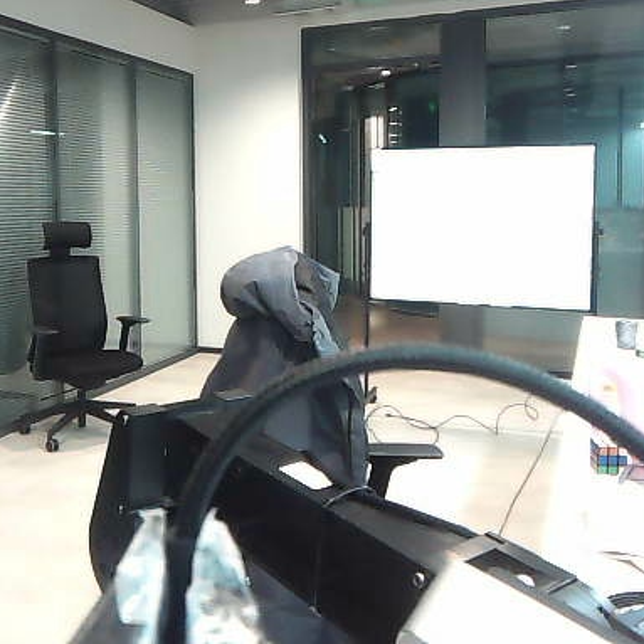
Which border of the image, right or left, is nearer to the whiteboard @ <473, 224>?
right
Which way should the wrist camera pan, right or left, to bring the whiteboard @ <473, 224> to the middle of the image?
right
